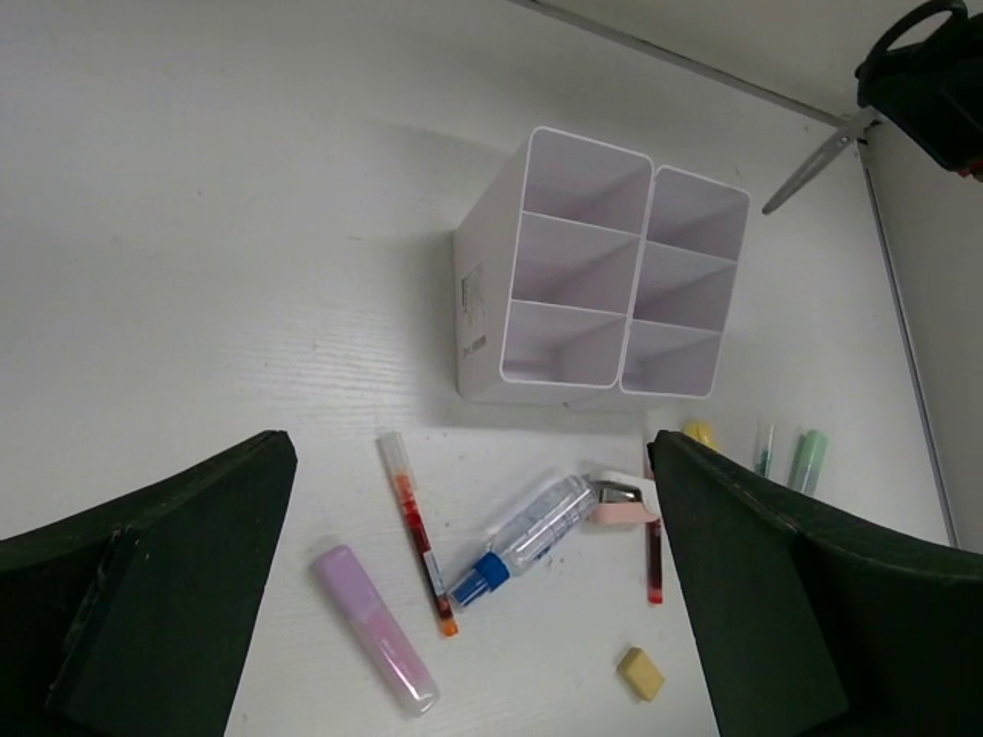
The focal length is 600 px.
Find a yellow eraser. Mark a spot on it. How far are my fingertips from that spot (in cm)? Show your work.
Where the fingertips would meet: at (472, 442), depth: about 14.9 cm
Yellow eraser: at (636, 668), depth: about 45.1 cm
Ahead = object depth - fingertip depth = 45.1 - 14.9 = 30.2 cm
Right of the fingertips: about 11.2 cm
Down from the fingertips: about 20.4 cm
Total distance = sqrt(ahead^2 + right^2 + down^2) = sqrt(30.2^2 + 11.2^2 + 20.4^2) = 38.1 cm
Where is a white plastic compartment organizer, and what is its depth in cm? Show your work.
Position in the image: (595, 261)
Edge pixels: (454, 253), (727, 307)
Apparent span = sqrt((727 - 454)^2 + (307 - 253)^2) = 278 px
Real span: about 21.5 cm
Depth = focal length * real span / apparent span = 600 * 21.5 / 278 = 46.4 cm
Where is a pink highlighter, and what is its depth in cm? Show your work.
Position in the image: (340, 568)
Edge pixels: (359, 642), (394, 620)
Apparent span = sqrt((394 - 359)^2 + (642 - 620)^2) = 41 px
Real span: about 2.5 cm
Depth = focal length * real span / apparent span = 600 * 2.5 / 41 = 36.6 cm
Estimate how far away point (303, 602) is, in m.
0.365
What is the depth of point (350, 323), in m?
0.421
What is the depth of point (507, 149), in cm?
52.4
